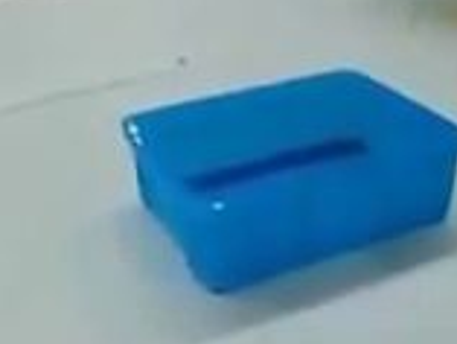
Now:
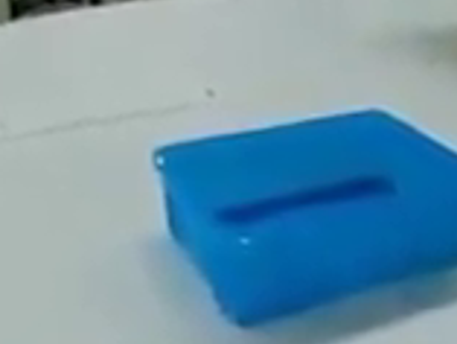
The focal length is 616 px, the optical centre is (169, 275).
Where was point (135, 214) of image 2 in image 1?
[109, 185]
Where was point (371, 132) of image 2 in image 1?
[345, 92]
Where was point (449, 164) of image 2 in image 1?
[426, 122]
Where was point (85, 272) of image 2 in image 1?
[60, 247]
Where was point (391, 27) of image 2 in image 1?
out of view
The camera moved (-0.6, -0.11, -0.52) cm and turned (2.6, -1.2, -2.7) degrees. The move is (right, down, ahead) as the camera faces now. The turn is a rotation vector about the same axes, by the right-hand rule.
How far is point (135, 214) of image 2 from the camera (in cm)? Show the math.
Same point in image 1: (109, 185)
Lens distortion: small
Without the rotation = (109, 185) rotated by (-2.6, 1.2, 2.7) degrees = (126, 211)
Disparity in x = 126 - 135 = -9 px, too small to triangulate
Estimated depth: about 40.5 cm
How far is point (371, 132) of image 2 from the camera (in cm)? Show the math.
Same point in image 1: (345, 92)
Lens distortion: too large to triangulate
Estimated depth: about 39.5 cm
